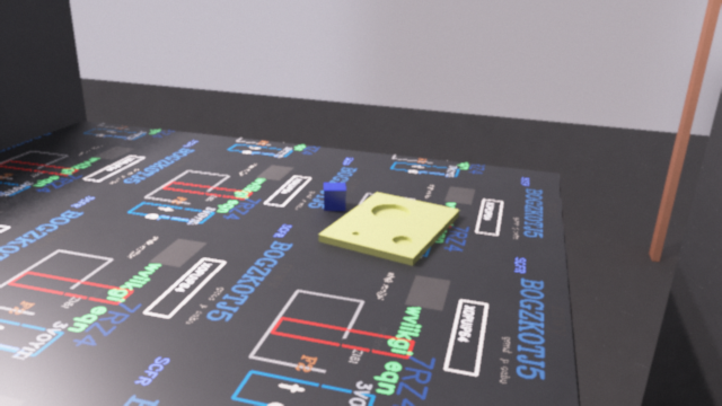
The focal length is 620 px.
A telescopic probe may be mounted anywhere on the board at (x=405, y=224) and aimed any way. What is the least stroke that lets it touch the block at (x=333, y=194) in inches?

0.6

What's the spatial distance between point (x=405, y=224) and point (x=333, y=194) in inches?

4.4

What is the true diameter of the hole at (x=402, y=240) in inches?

1.0

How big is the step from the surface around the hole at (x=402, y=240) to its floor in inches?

0.2

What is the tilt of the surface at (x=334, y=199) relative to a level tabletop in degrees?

90

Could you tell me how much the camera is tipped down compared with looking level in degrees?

22

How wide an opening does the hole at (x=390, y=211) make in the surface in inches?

2.1

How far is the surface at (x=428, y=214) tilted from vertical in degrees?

90

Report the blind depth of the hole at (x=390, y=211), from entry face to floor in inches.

0.3

